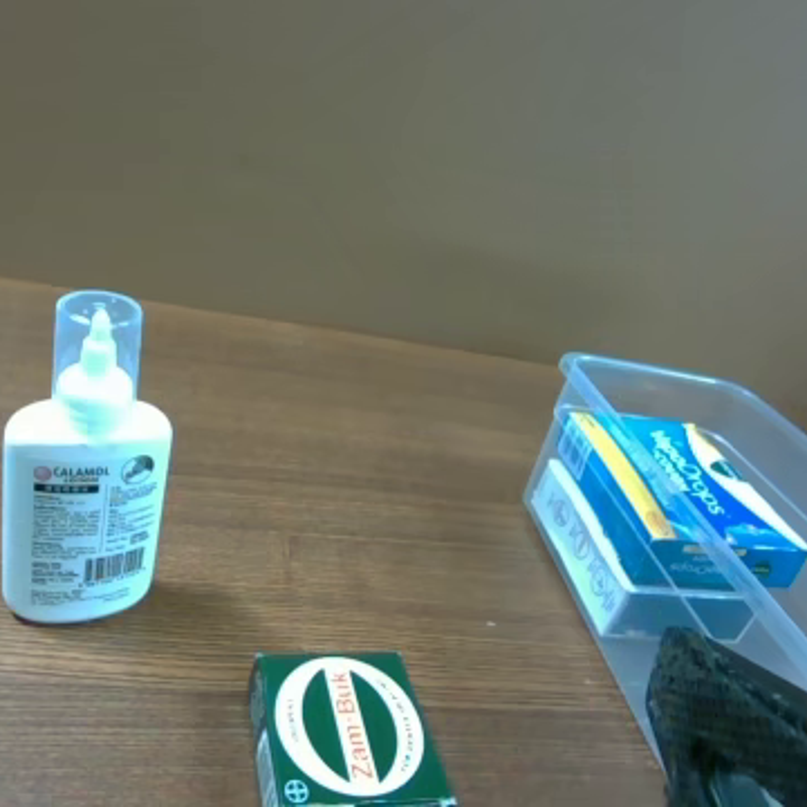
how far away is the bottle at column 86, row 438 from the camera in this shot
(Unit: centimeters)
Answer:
The camera is 26.2 centimeters from the bottle at column 86, row 438.
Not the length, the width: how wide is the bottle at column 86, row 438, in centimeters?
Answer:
Something like 6.0 centimeters.
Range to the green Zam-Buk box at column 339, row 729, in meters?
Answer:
About 0.262 meters.
